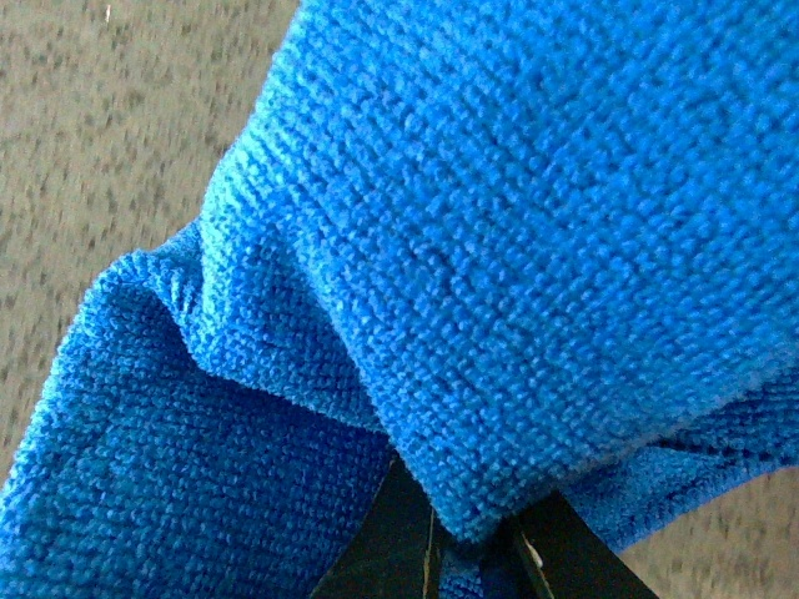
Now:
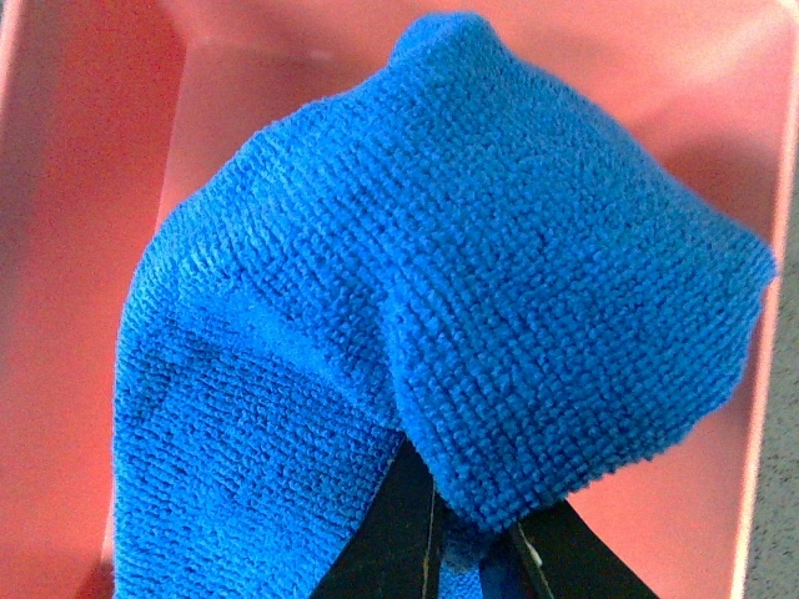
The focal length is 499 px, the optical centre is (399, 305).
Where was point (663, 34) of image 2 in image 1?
out of view
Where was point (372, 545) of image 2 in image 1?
on the gripper
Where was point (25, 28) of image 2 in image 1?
out of view
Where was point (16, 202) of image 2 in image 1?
out of view
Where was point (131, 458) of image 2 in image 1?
moved
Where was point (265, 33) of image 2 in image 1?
out of view
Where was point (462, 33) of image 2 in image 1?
out of view
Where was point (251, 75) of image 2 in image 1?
out of view
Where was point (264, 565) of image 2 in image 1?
out of view
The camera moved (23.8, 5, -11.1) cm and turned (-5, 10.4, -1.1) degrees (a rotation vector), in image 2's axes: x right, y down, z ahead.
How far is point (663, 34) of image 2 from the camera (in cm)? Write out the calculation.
In image 1: out of view, so can't triangulate
Estimated depth ≈ 18.7 cm
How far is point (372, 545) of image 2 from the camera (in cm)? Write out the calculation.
In image 1: it moves with the camera, so can't triangulate
Estimated depth ≈ 6.2 cm
